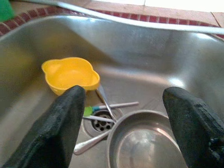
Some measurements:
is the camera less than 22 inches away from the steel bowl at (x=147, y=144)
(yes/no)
yes

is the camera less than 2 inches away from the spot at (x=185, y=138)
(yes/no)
no

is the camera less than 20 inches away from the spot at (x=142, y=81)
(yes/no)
yes

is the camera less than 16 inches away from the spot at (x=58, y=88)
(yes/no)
yes

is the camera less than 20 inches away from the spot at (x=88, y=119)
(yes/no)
yes

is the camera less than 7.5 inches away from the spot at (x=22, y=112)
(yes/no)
no

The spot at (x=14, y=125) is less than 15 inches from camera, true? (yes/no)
yes

